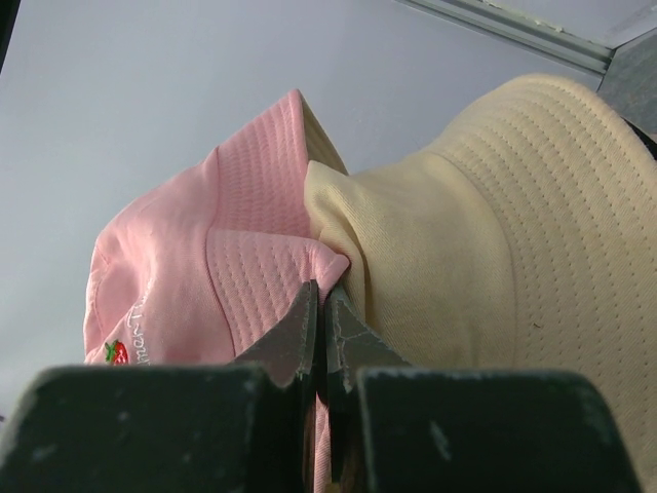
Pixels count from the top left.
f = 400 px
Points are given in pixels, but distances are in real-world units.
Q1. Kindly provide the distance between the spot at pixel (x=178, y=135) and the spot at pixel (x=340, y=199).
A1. About 61.3cm.

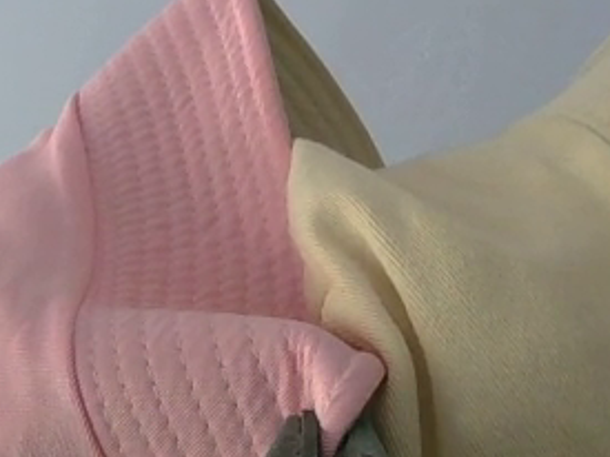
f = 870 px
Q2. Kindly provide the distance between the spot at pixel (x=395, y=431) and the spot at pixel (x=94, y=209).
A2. About 8.7cm.

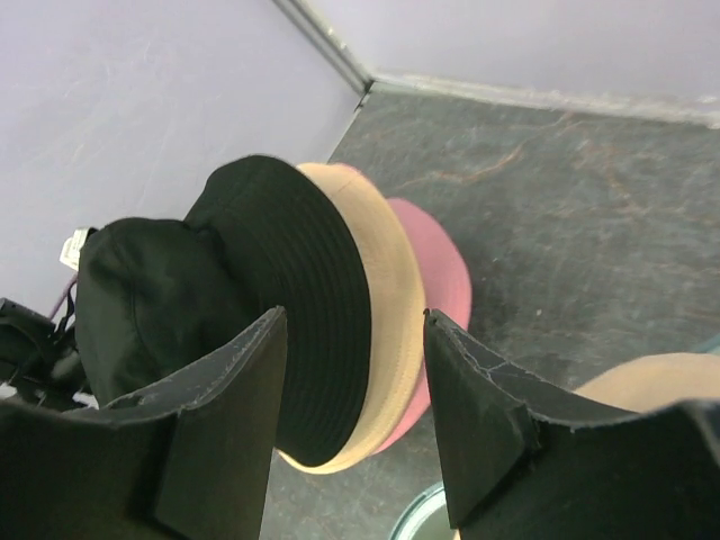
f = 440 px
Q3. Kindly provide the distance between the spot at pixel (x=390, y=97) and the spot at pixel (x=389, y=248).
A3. About 47.7cm.

